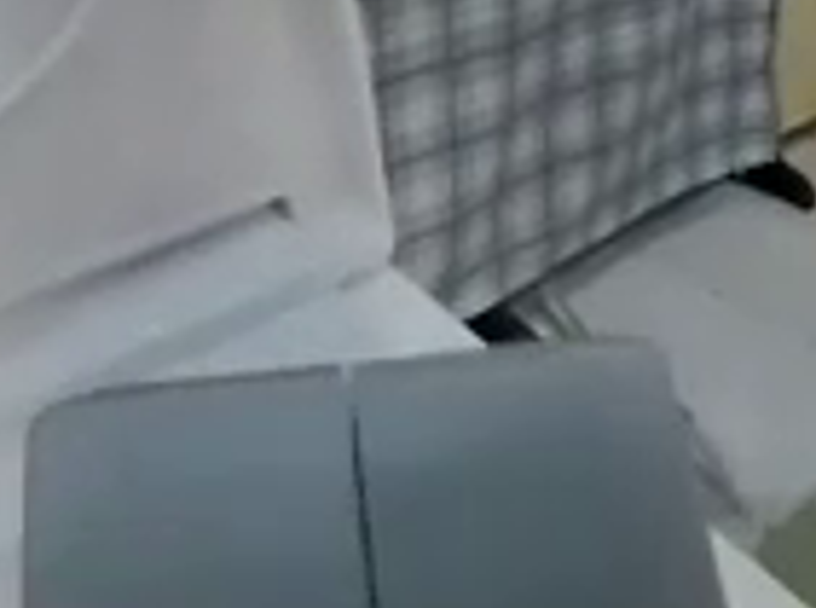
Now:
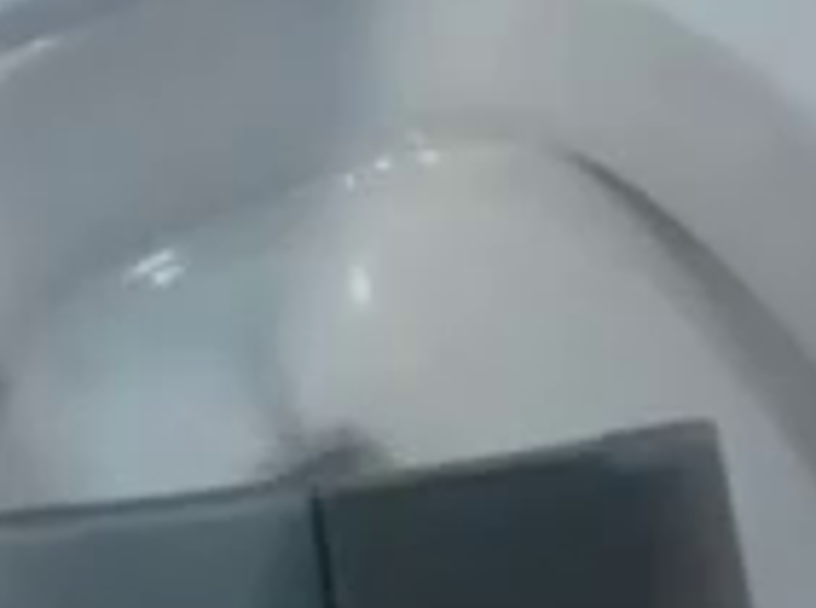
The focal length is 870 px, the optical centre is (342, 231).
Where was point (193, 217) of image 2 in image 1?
out of view
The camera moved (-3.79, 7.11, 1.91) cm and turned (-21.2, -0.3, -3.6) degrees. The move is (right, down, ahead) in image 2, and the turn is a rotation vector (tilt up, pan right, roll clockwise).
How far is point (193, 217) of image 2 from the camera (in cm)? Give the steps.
In image 1: out of view, so can't triangulate
Depth by eye ≈ 31.9 cm
